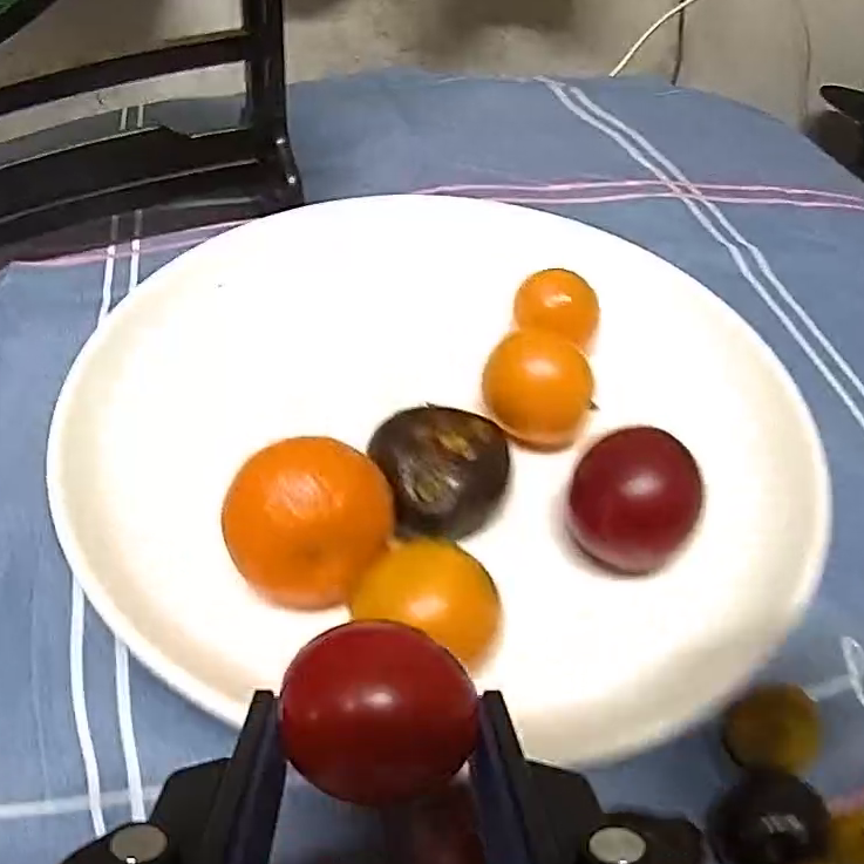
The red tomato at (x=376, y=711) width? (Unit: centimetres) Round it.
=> ~3 cm
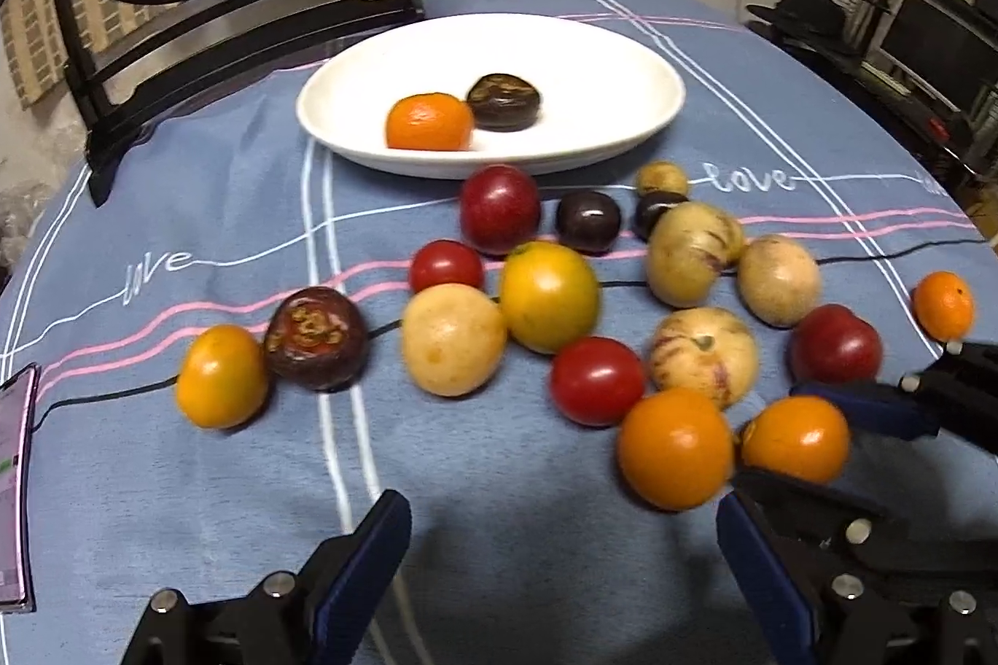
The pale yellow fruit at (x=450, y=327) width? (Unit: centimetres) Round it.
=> ~4 cm
